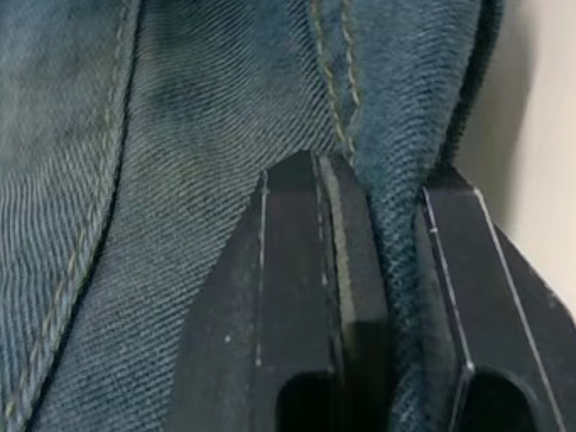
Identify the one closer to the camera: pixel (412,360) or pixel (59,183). Pixel (412,360).
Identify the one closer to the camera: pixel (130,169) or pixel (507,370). Pixel (507,370).
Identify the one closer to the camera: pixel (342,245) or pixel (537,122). Pixel (342,245).
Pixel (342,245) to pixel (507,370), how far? 0.9 inches.
